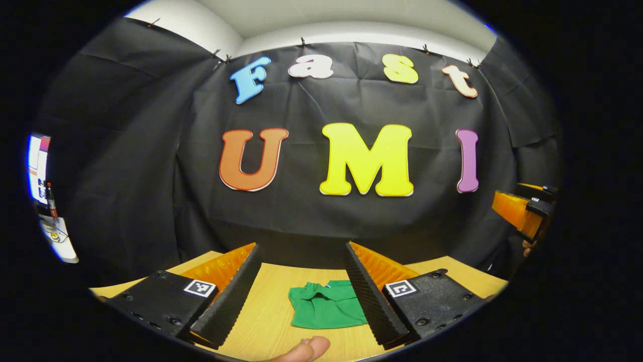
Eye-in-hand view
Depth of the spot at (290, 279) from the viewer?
464 millimeters

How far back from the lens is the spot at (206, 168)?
540 millimeters

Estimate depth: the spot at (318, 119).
538 millimeters

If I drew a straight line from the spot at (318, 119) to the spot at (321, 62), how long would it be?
382 millimeters

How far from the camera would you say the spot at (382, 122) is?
511 millimeters

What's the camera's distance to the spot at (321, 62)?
544 millimeters

